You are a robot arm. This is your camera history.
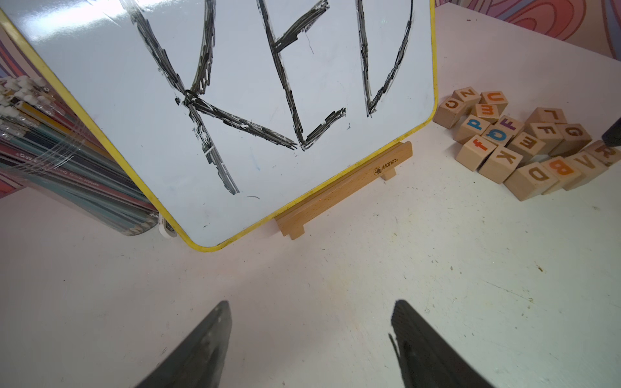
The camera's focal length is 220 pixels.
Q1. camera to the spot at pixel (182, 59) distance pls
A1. 168 millimeters

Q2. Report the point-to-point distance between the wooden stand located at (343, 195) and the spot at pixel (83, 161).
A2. 283 millimeters

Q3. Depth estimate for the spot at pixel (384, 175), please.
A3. 306 millimeters

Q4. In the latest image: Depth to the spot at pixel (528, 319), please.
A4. 211 millimeters

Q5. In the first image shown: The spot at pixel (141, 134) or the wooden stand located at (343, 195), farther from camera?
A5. the wooden stand located at (343, 195)

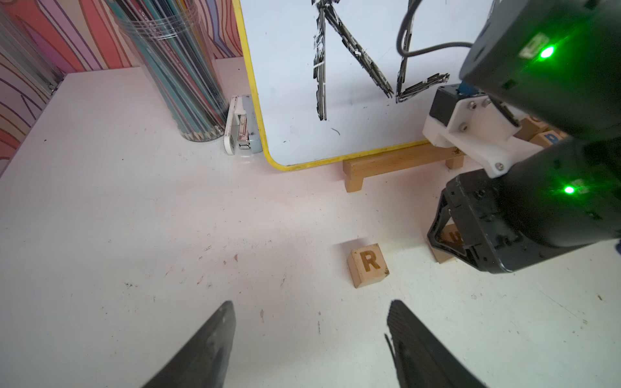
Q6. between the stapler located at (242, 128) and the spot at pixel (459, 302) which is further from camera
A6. the stapler located at (242, 128)

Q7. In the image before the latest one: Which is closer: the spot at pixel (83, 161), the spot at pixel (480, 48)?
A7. the spot at pixel (83, 161)

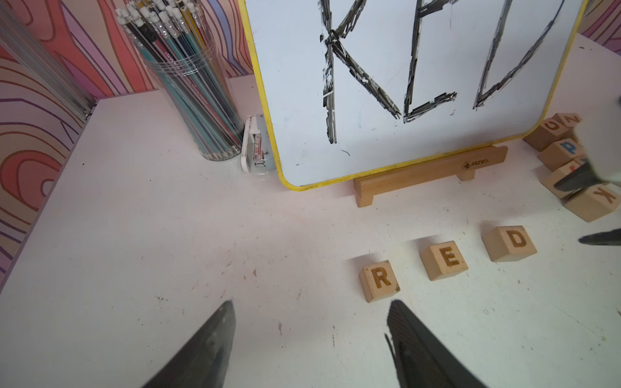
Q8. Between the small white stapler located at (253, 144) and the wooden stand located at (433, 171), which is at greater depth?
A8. the small white stapler

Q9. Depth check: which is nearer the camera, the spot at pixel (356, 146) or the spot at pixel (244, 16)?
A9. the spot at pixel (244, 16)

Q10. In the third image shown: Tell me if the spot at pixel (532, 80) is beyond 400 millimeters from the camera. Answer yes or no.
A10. no

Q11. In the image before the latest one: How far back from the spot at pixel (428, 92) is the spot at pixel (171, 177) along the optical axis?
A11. 53 millimeters

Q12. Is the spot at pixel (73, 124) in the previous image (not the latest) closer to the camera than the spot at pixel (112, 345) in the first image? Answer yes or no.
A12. no

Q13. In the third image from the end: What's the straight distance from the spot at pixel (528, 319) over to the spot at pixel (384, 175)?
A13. 200 millimeters

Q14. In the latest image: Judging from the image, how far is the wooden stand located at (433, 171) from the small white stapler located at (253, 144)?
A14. 254 millimeters

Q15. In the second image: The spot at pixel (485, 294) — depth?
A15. 222 millimeters

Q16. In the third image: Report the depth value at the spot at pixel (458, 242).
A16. 263 millimeters

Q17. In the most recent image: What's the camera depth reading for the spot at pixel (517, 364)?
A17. 201 millimeters

